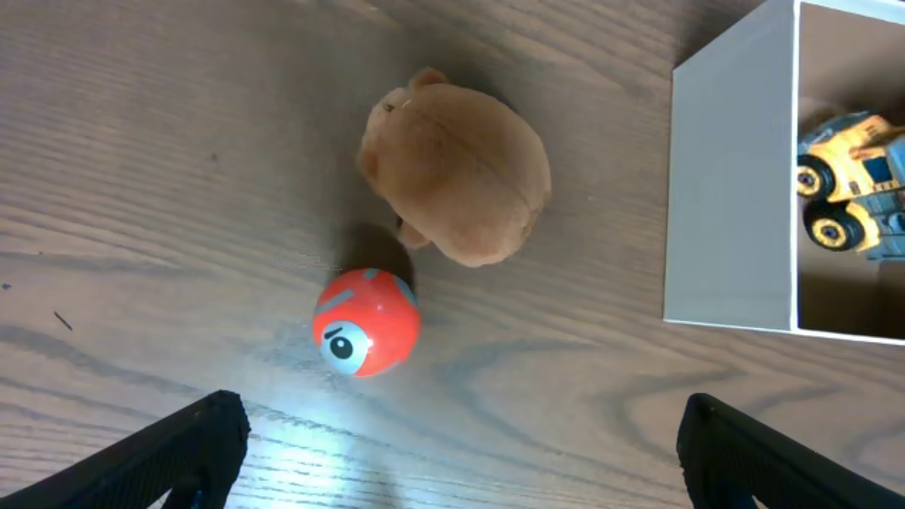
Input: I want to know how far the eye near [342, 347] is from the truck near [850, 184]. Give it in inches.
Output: The distance is about 13.4 inches.
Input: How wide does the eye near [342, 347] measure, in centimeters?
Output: Best guess: 2.5 centimeters.
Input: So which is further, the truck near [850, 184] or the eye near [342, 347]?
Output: The more distant is the truck.
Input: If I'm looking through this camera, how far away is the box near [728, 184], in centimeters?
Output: It's roughly 27.1 centimeters from the lens.
